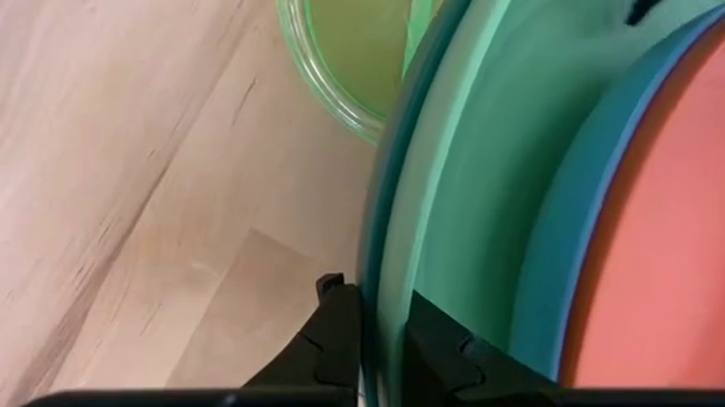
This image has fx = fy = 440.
Check if the spot at (x=417, y=22) is closer to camera than the spot at (x=2, y=169). -> no
How far into the scene is the spot at (x=230, y=191), counting from the camera? Use m. Digits only. -> 0.206
distance camera the spot at (x=71, y=198)
Use m. Digits only. -> 0.177
What is the true 3D distance from the spot at (x=71, y=198) to the spot at (x=434, y=129)? Use m. Digits only. -> 0.164
I need to know which of the spot at (x=70, y=372) and the spot at (x=434, y=129) is farther from the camera. -> spot at (x=70, y=372)
Looking at this photo, what's the depth of the spot at (x=359, y=42)? Use m. Digits only. -> 0.230
